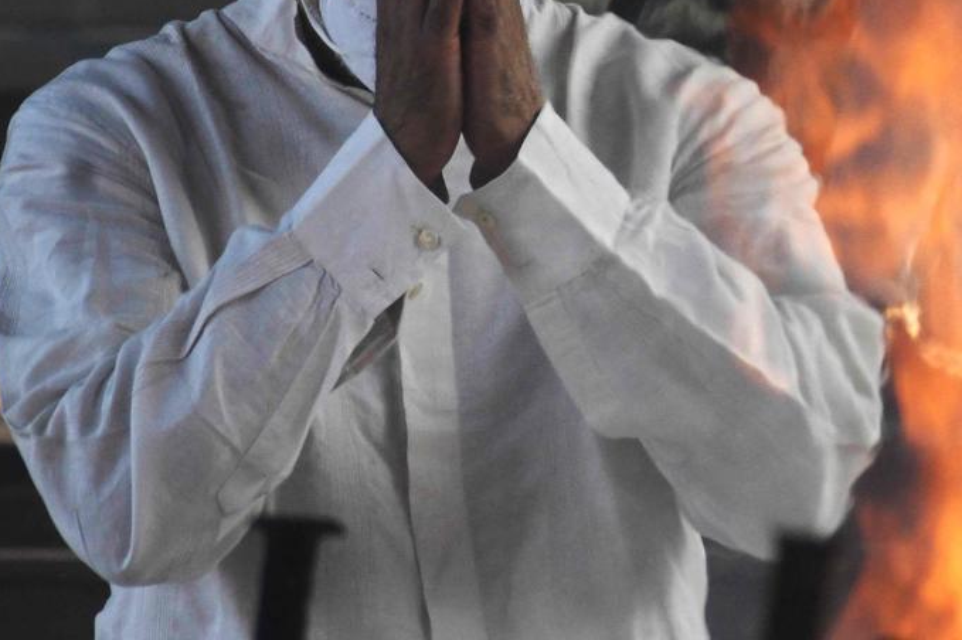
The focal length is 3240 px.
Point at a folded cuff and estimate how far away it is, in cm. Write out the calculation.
Position in the image: (370, 221)
Edges: (352, 132), (388, 303)
Size in pixels = √((388 − 352)² + (303 − 132)²) = 175 px
Real size ≈ 9.2 cm
Distance = focal length × real size / size in pixels = 3240 × 9.2 / 175 = 170.3 cm
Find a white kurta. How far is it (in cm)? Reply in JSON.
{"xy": [452, 388], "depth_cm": 185.0}
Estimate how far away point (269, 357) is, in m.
1.710
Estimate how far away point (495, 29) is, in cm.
168.5
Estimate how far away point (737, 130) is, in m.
1.942
